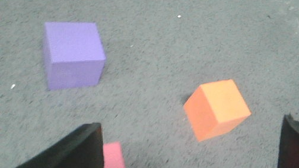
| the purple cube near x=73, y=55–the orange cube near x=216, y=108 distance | 0.188 m |
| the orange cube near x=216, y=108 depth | 0.381 m |
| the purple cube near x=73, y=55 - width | 0.075 m |
